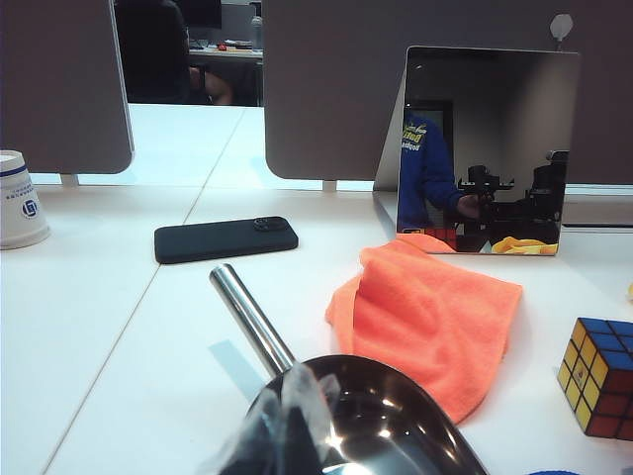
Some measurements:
Question: I need to know which of the steel scoop at pixel (375,417) and pixel (385,294) is farther from the camera.
Answer: Pixel (385,294).

Question: Roughly how far is the steel scoop at pixel (375,417) from pixel (528,267) in the actual scene?
Answer: 13.1 in.

Question: is the camera less than 30 in away from pixel (283,246)
Answer: Yes.

